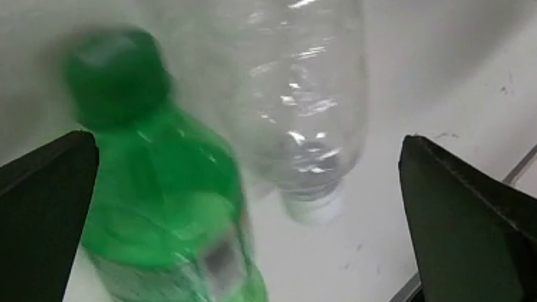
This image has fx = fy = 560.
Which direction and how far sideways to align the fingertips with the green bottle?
left: 1.0 inches
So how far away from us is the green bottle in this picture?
7.1 inches
